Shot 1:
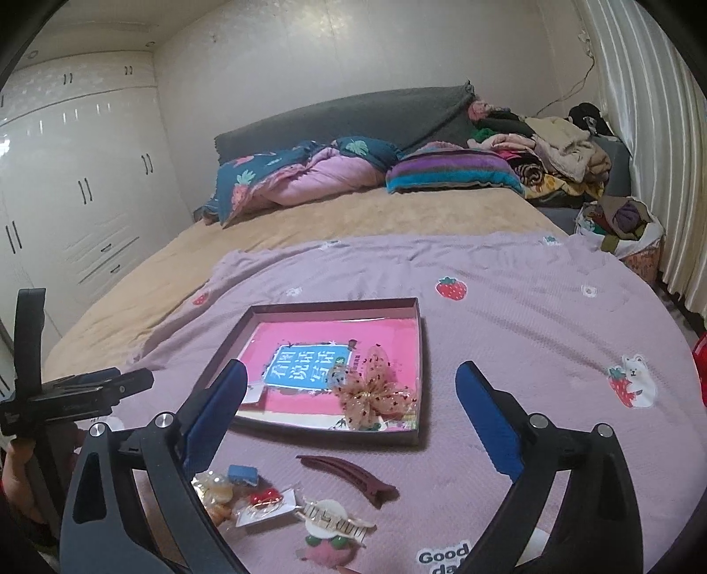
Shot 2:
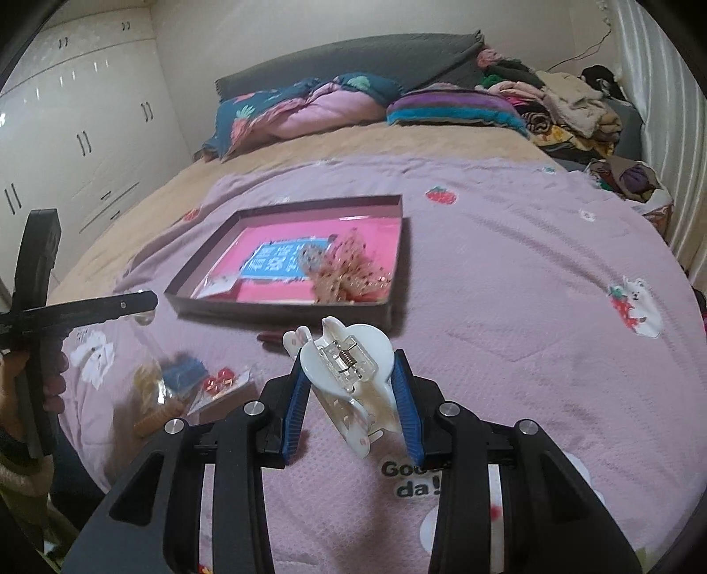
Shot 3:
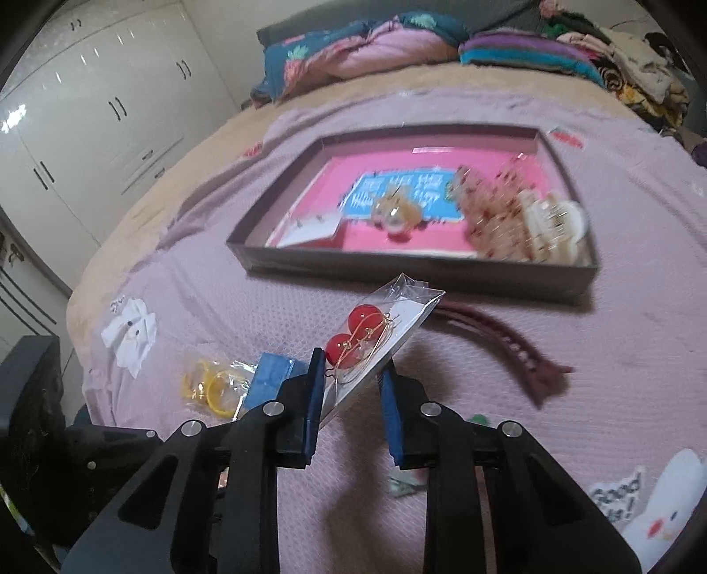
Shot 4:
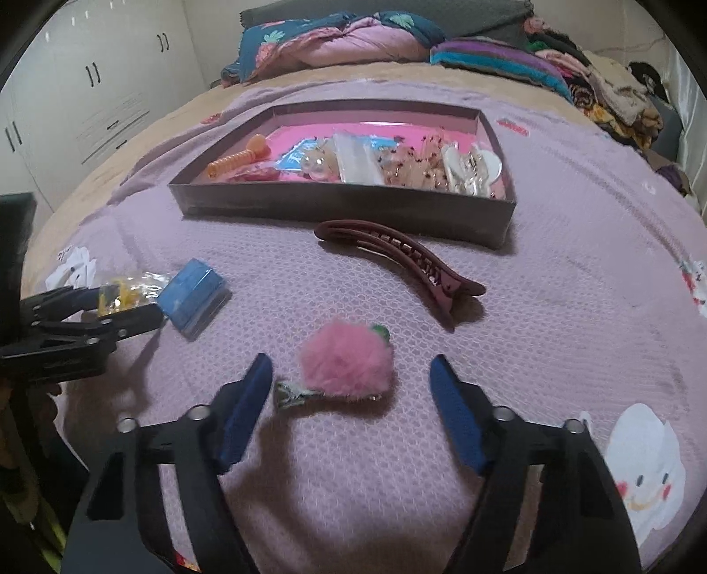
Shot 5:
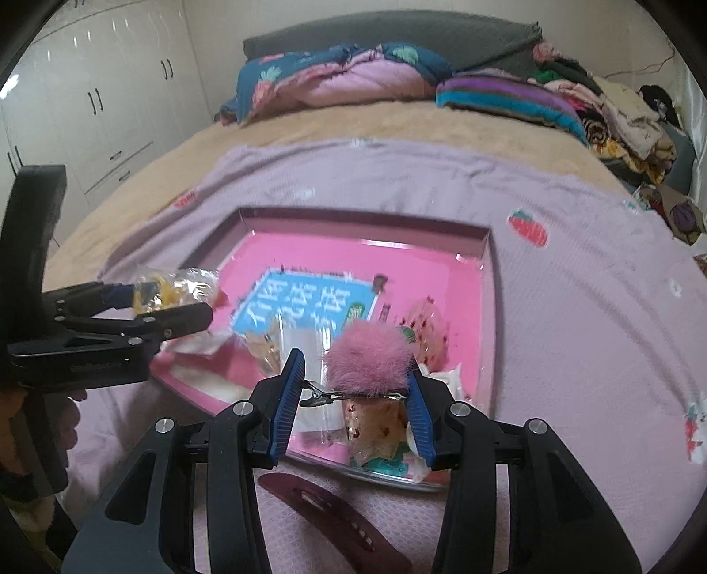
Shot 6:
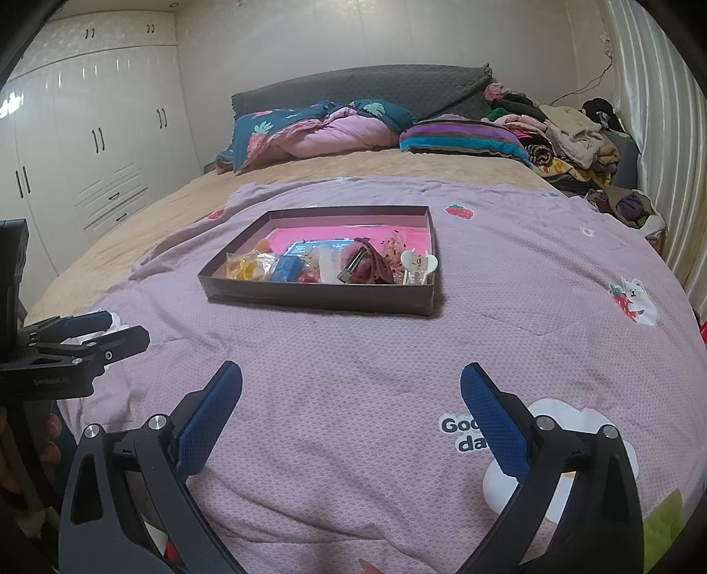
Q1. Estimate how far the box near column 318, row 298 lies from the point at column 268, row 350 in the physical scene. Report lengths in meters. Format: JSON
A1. {"answer_m": 0.079}

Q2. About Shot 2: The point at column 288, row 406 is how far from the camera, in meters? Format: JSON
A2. {"answer_m": 0.076}

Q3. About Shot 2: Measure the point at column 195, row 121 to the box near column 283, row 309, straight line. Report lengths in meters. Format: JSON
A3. {"answer_m": 2.933}

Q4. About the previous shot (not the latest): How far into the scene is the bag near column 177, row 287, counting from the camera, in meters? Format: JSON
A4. {"answer_m": 0.173}

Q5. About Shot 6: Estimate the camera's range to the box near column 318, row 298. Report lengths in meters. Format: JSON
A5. {"answer_m": 0.296}

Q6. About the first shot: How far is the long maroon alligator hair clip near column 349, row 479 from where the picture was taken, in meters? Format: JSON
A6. {"answer_m": 0.228}

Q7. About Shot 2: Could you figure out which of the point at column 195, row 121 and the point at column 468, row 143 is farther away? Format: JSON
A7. {"answer": "point at column 195, row 121"}

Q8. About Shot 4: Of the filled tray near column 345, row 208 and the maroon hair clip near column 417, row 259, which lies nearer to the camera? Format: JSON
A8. {"answer": "maroon hair clip"}

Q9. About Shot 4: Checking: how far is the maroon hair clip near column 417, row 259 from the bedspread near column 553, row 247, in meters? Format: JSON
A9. {"answer_m": 0.116}

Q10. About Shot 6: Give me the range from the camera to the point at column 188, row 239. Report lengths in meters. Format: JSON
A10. {"answer_m": 0.495}

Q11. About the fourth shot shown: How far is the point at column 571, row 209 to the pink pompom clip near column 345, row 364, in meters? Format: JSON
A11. {"answer_m": 0.246}

